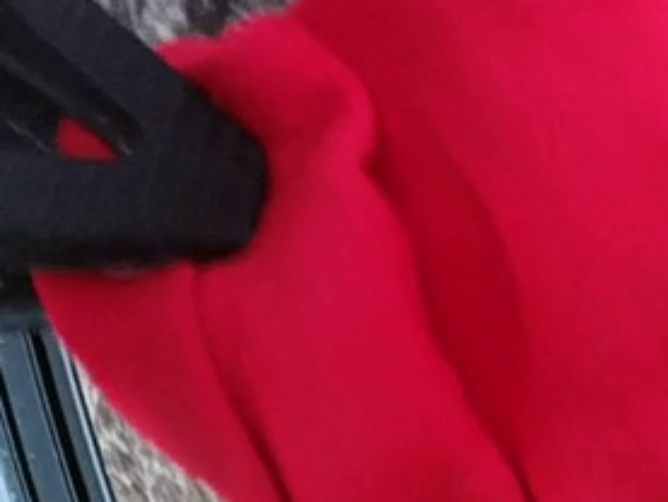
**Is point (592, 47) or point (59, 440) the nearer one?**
point (592, 47)

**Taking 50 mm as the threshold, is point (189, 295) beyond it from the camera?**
yes

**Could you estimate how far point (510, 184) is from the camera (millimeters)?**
79 mm

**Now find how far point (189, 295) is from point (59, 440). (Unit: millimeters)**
102 mm

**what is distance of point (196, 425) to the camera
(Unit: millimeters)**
88 mm

